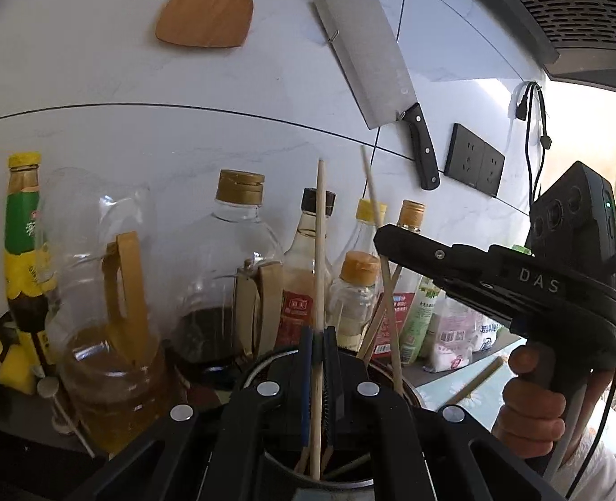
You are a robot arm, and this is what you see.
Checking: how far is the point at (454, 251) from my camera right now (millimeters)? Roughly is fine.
Around 130 mm
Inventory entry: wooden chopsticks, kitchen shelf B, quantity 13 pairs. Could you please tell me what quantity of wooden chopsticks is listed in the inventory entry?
13 pairs
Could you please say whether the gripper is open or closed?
It looks open.
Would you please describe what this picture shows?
A hand-held black gripper is in use at a kitchen counter with bottles, jars and a container of sticks, while a cleaver hangs on the tiled wall behind.
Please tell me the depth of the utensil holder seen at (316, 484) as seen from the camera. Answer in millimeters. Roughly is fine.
Around 83 mm
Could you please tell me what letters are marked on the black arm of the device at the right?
The letters "DAS" are marked on it.
